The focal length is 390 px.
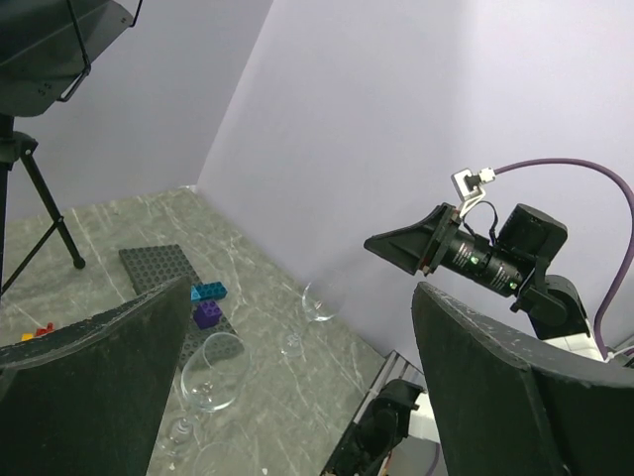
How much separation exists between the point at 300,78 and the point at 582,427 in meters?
0.93

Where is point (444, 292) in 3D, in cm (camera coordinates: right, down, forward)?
(28.9, 11.6, 87.1)

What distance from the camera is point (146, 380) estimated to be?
111mm

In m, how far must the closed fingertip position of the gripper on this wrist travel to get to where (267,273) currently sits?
0.82

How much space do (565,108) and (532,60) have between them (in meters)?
0.10

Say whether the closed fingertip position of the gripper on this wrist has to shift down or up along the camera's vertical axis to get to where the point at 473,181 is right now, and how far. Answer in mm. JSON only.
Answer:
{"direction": "up", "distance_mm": 97}

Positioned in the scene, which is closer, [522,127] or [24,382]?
[24,382]

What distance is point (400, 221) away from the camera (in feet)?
2.87

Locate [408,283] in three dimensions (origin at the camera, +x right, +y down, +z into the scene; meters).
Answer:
(0.216, 0.099, 0.904)

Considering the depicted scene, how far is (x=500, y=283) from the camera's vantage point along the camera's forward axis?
506mm

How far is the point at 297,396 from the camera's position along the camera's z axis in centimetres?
72.1

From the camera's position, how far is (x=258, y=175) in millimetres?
1014

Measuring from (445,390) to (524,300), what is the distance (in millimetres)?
434

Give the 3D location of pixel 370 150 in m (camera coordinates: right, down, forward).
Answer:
(0.123, -0.200, 0.863)

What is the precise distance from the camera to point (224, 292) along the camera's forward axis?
2.611 feet

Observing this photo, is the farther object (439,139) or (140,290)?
(439,139)

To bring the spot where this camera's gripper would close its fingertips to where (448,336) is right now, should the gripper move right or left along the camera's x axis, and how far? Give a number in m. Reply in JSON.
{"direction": "right", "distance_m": 0.043}

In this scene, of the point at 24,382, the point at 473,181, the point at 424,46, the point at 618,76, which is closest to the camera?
the point at 24,382

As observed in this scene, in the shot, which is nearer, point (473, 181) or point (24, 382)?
point (24, 382)

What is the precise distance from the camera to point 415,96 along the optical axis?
2.601 feet

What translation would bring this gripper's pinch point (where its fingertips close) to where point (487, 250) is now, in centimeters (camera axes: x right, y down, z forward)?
(23.3, -0.5, 36.1)

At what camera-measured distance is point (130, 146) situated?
2.723 feet

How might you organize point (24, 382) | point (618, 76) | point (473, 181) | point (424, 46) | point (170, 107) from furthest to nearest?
1. point (170, 107)
2. point (424, 46)
3. point (618, 76)
4. point (473, 181)
5. point (24, 382)

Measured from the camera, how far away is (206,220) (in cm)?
100.5

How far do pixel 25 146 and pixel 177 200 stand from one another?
571 millimetres

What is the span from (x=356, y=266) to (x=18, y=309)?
2.181ft
